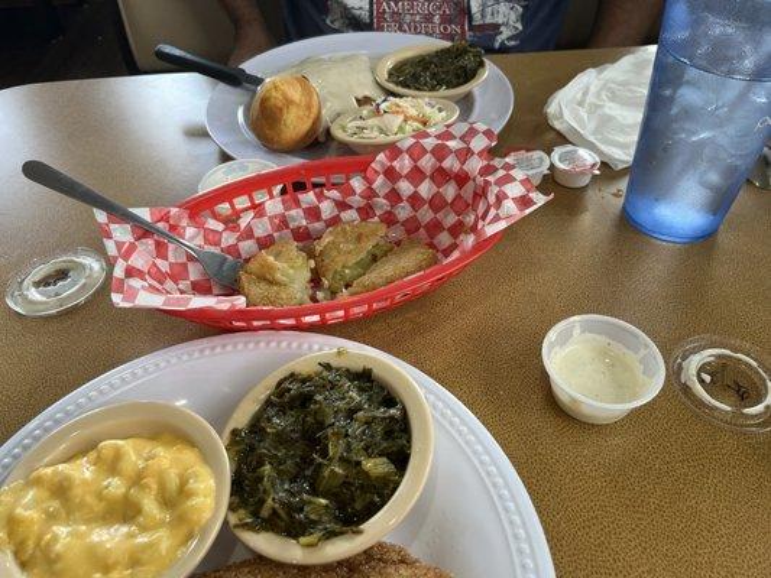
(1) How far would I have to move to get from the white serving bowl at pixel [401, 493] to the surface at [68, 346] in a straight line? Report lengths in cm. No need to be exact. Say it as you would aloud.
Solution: twenty-two centimetres
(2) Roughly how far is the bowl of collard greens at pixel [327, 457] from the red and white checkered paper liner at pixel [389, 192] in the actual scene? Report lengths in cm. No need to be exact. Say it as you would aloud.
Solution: twenty centimetres
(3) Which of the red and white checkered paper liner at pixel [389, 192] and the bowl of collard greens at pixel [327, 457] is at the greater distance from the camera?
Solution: the red and white checkered paper liner
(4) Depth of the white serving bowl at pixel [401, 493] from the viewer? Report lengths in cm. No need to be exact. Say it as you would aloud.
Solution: thirty-nine centimetres
